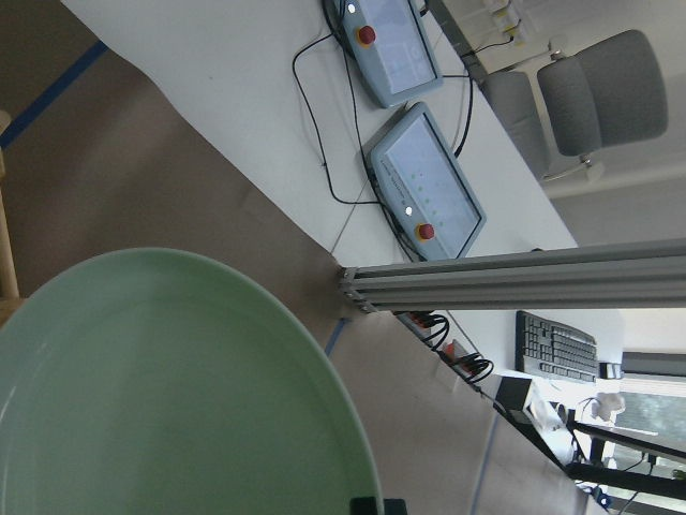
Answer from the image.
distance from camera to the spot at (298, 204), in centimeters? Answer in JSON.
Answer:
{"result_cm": 75.6}
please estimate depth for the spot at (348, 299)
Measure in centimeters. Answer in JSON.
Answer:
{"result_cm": 65.9}
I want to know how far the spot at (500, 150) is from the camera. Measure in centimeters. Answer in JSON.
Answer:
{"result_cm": 121.2}
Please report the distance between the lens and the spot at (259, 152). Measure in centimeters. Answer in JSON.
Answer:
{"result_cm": 71.6}
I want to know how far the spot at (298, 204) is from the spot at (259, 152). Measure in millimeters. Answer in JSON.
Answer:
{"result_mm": 96}
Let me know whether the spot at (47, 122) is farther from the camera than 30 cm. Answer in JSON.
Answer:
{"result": true}
